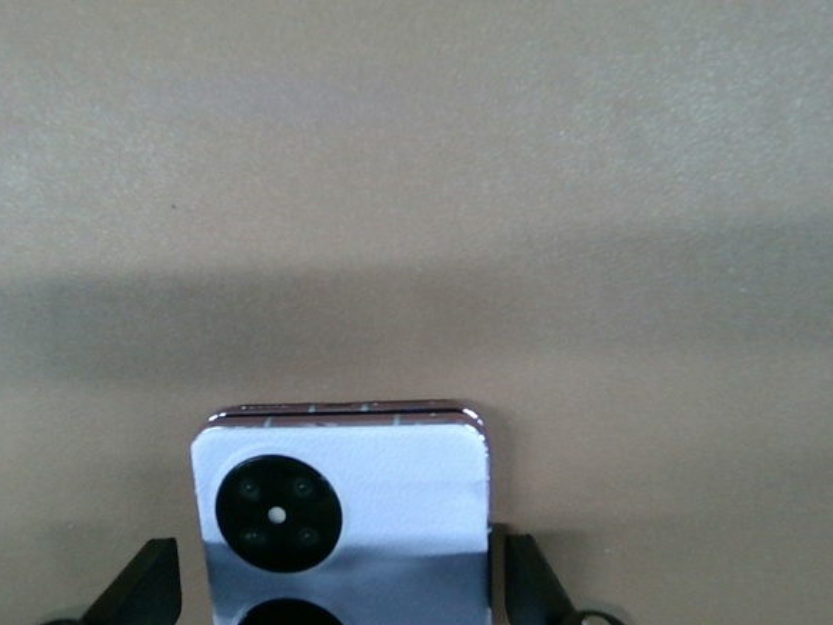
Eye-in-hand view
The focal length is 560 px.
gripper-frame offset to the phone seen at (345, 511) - 0.3 cm right, 2.6 cm up, 3.4 cm back
